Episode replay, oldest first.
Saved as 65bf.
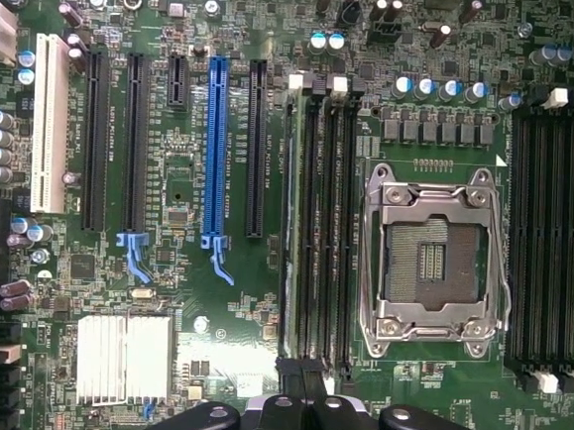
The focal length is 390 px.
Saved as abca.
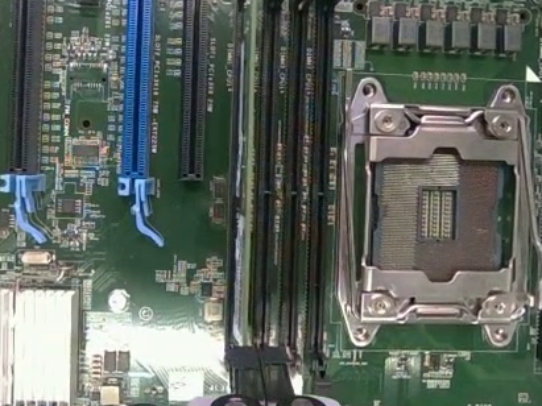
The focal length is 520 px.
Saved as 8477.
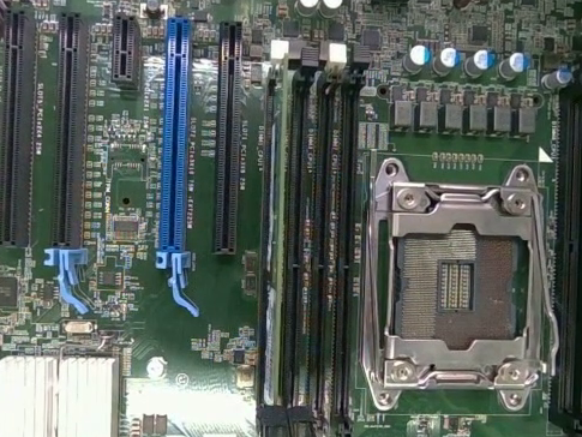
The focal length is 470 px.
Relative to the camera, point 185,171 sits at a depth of 189 mm.
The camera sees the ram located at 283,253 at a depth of 192 mm.
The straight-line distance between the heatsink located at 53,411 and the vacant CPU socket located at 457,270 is 171 mm.
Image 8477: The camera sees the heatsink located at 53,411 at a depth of 171 mm.
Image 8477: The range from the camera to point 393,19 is 205 mm.
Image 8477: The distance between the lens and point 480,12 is 210 mm.
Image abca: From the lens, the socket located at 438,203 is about 208 mm away.
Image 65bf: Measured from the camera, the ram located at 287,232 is 206 mm away.
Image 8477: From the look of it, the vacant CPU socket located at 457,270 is 199 mm from the camera.
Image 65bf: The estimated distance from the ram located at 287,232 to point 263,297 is 37 mm.
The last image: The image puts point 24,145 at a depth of 181 mm.
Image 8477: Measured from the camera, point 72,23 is 181 mm away.
